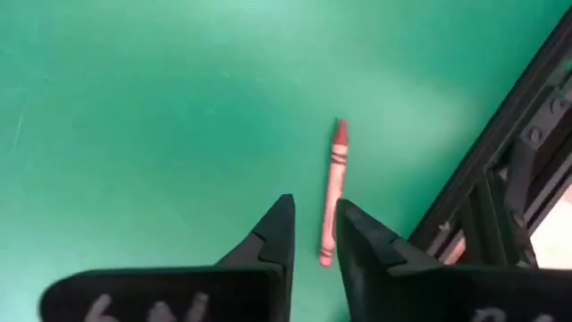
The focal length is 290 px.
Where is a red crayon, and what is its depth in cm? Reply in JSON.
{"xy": [340, 144], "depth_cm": 14.8}
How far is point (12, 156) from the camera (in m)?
0.123
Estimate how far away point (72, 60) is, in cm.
11.8
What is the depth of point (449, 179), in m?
0.172
